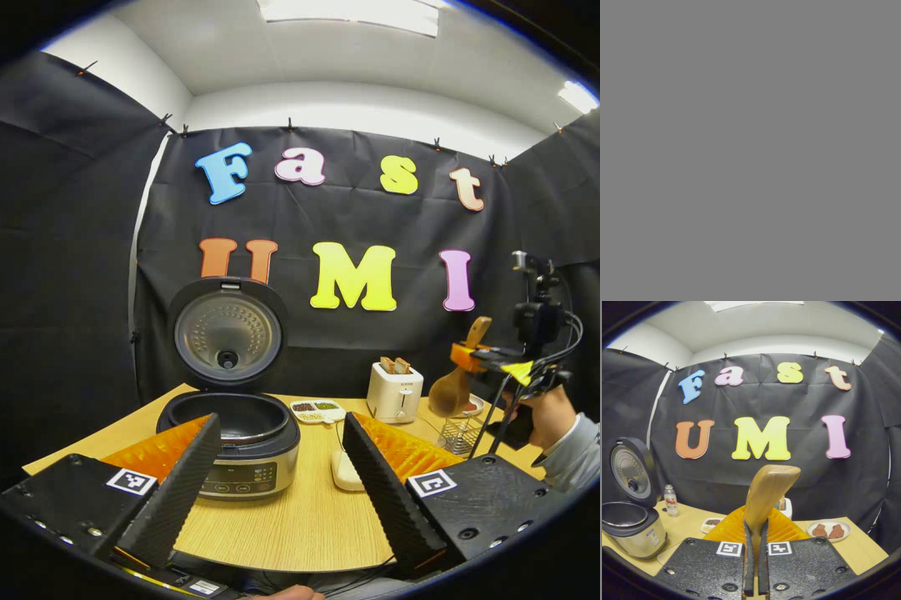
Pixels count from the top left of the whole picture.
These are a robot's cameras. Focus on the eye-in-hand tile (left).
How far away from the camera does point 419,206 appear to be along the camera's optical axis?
106.6cm

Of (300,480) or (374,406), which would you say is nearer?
(300,480)

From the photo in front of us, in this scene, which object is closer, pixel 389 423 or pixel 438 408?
pixel 438 408

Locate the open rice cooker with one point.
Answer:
(231, 434)

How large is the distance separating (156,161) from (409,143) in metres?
1.30

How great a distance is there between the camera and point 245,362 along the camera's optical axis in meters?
0.49

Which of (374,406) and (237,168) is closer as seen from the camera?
(374,406)

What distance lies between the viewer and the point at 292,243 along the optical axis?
106.5cm

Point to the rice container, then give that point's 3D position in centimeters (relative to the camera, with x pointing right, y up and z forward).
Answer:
(347, 470), at (8.6, -34.3, 37.4)

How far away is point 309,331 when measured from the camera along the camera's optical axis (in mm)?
1023

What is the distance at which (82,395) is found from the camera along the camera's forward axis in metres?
0.68

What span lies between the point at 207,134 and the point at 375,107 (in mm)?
980

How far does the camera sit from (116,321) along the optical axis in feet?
2.91

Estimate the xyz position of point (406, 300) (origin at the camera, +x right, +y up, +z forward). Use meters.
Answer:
(0.434, -0.001, 1.026)

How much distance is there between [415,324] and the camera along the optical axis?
1.01 m

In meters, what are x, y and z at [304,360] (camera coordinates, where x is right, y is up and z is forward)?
(0.018, -0.266, 1.007)

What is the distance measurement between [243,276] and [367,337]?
567 mm

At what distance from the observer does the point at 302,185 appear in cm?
108.0

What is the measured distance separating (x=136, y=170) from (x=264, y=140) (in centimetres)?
63.3
